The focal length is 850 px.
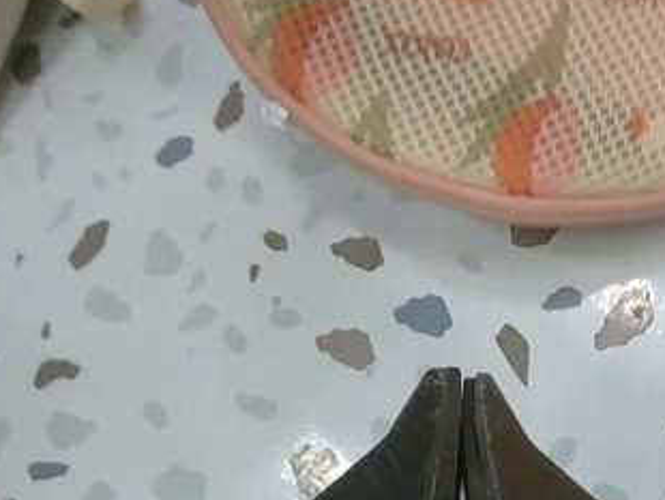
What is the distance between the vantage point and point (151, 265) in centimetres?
30.5

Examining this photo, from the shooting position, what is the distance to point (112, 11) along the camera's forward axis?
34.4 cm

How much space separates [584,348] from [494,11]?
9.3 cm

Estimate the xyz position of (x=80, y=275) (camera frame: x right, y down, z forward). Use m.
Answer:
(-0.088, 0.010, 0.318)

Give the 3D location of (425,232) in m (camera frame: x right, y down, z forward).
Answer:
(0.029, -0.005, 0.260)

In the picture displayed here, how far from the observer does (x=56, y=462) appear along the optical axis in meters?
0.29

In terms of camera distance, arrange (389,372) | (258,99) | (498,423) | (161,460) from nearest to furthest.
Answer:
1. (498,423)
2. (389,372)
3. (161,460)
4. (258,99)

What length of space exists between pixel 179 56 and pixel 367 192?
10.5 centimetres

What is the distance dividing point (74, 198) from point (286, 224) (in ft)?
0.31

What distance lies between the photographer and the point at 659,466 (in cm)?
20.4

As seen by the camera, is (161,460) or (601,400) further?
(161,460)

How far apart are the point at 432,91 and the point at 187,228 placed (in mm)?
121

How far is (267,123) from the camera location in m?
0.30

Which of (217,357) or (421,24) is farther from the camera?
(217,357)

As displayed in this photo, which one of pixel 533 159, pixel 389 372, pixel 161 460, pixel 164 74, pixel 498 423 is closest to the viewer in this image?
pixel 498 423

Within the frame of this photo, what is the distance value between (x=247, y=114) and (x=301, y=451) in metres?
0.12

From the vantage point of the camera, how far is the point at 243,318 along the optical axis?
0.918 ft

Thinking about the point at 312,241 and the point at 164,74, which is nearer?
the point at 312,241

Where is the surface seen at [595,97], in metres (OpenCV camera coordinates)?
(0.066, -0.039, 0.207)

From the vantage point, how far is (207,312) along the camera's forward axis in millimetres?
287

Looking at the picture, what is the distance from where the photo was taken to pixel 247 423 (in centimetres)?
26.5

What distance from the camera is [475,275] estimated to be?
0.811 ft
